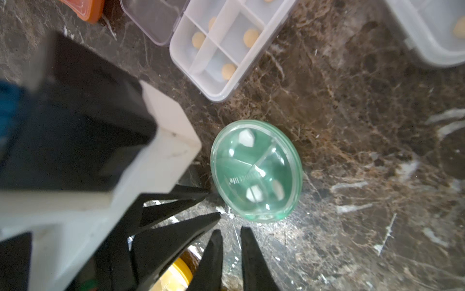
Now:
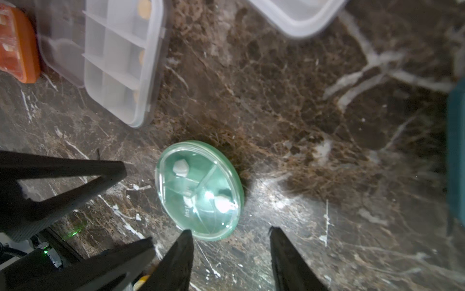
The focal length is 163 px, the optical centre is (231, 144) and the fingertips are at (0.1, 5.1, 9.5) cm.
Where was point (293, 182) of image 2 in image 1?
[366, 191]
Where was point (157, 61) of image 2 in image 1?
[266, 44]
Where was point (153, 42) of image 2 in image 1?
[274, 25]
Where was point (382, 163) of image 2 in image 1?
[461, 192]
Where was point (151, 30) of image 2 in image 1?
[278, 12]
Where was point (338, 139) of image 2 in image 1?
[426, 162]
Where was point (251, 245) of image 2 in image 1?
[297, 241]
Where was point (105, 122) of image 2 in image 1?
[167, 87]
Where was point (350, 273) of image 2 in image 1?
[393, 284]
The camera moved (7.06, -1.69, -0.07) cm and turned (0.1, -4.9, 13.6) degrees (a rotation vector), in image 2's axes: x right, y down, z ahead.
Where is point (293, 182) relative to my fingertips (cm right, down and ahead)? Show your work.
In image 1: (366, 191)
Lens distortion: small
With the camera's turn undone = (366, 191) rotated by (-0.1, 4.9, -13.6) degrees = (400, 158)
Disparity in x = 400 - 293 = 107 px
Pixels from centre = 400 - 231 = 169 px
Depth = (focal length × move right - pixels from centre × move ahead) / disparity = (163 × 7.06 - 169 × (-0.07)) / 107 = (1150.78 - (-11.83)) / 107 = 1162.61 / 107 = 10.9 cm
Right of the camera = (x - centre x) × depth / focal length = (293 - 231) × 10.9 / 163 = 4.1 cm
Down from the camera = (y - centre y) × depth / focal length = (182 - 144) × 10.9 / 163 = 2.5 cm
Offset = (right, down, depth) - fingertips = (4.1, 2.5, 10.9) - (0.1, 5.1, 9.5) = (4.0, -2.6, 1.4) cm
Between the fingers? no
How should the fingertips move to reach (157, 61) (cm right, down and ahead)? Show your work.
In image 1: (266, 44)
Lens distortion: small
With the camera's turn undone = (266, 44) rotated by (-0.1, 4.9, -13.6) degrees = (256, 36)
Disparity in x = 256 - 157 = 99 px
Pixels from centre = 256 - 231 = 25 px
Depth = (focal length × move right - pixels from centre × move ahead) / disparity = (163 × 7.06 - 25 × (-0.07)) / 99 = (1150.78 - (-1.75)) / 99 = 1152.53 / 99 = 11.6 cm
Right of the camera ≈ -5.3 cm
Down from the camera ≈ -5.5 cm
Offset = (right, down, depth) - fingertips = (-5.3, -5.5, 11.6) - (0.1, 5.1, 9.5) = (-5.4, -10.6, 2.1) cm
Between the fingers? no
